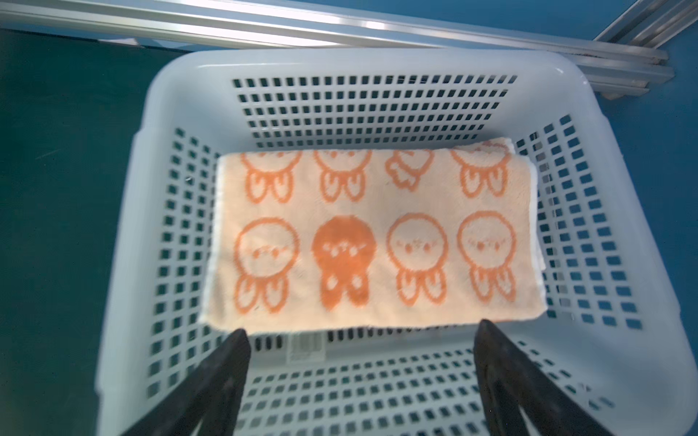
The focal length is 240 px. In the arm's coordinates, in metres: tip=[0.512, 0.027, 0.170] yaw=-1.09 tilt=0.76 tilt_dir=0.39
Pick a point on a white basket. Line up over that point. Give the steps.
White basket: pixel (391, 380)
Spot straight below the gripper: (337, 312)
Offset right in the picture ~ 0.044 m
Offset up in the picture ~ -0.050 m
Picture right, in the arm's axes = (cos(yaw), sin(yaw)) = (cos(-1.09), sin(-1.09)) = (0.462, -0.887)
Picture up, in the arm's axes = (-sin(yaw), cos(yaw)) = (0.887, 0.462)
Move = offset right * picture right + offset up * picture up = 0.044 * (0.462, -0.887) + (-0.050) * (0.887, 0.462) = (-0.024, -0.062) m
Target = tip + move = (0.512, 0.027) + (-0.024, -0.062) = (0.488, -0.035) m
Distance to move = sqrt((-0.024)**2 + (-0.062)**2) = 0.066 m
Already lined up (within 0.02 m)? 0.066 >= 0.02, so no
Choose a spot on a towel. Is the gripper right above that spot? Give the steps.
Towel: pixel (376, 238)
Spot straight below the gripper: (337, 312)
Offset right in the picture ~ 0.031 m
Offset up in the picture ~ 0.051 m
Picture right, in the arm's axes = (cos(yaw), sin(yaw)) = (cos(-1.09), sin(-1.09)) = (0.462, -0.887)
Picture up, in the arm's axes = (-sin(yaw), cos(yaw)) = (0.887, 0.462)
Move = offset right * picture right + offset up * picture up = 0.031 * (0.462, -0.887) + 0.051 * (0.887, 0.462) = (0.060, -0.004) m
Target = tip + move = (0.512, 0.027) + (0.060, -0.004) = (0.572, 0.023) m
Distance to move = sqrt(0.060**2 + (-0.004)**2) = 0.060 m
Lined up (within 0.02 m)? 0.060 >= 0.02, so no
